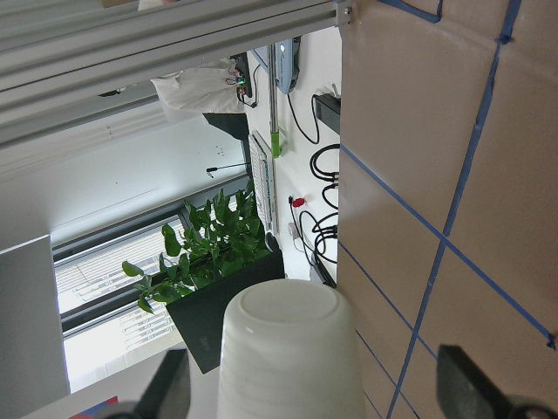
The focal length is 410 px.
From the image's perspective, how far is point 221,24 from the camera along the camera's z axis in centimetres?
42.7

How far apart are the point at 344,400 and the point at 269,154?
1.121 metres

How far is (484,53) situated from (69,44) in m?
0.378

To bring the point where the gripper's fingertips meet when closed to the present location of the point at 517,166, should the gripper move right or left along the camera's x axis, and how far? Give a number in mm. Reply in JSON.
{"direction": "right", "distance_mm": 204}

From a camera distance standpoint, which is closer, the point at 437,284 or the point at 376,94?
the point at 376,94

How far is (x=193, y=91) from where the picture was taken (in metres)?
1.449

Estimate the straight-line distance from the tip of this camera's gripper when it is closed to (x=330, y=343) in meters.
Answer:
0.010

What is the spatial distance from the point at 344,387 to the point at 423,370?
0.622 m

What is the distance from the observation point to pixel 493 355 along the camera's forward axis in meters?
0.510

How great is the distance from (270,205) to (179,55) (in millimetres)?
1021

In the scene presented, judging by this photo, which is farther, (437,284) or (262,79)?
(262,79)

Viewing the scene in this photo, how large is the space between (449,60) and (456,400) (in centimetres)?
35.2

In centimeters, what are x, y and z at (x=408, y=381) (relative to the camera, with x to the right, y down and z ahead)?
(24.8, 33.5, 78.7)

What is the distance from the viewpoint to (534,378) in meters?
0.455

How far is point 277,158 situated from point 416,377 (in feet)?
2.347

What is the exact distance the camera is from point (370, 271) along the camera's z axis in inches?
29.33

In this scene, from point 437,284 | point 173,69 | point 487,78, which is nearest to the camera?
point 487,78

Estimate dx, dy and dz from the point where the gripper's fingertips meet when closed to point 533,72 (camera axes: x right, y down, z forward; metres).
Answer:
(0.189, -0.166, 0.161)

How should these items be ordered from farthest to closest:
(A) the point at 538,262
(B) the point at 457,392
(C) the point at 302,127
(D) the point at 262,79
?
(D) the point at 262,79, (C) the point at 302,127, (A) the point at 538,262, (B) the point at 457,392

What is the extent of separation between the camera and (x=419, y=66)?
43.2 centimetres

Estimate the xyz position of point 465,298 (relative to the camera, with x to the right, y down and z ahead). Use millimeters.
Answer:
(235, 113, 517)

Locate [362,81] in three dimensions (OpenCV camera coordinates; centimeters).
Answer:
(10.8, -17.0, 53.9)

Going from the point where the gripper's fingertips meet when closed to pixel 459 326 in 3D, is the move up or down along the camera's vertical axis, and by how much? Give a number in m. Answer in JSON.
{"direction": "down", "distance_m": 0.102}

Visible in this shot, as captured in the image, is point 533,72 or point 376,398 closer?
point 533,72

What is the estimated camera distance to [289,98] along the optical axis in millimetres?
964

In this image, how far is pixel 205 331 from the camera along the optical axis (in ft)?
3.608

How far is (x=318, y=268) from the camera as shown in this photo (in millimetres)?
1202
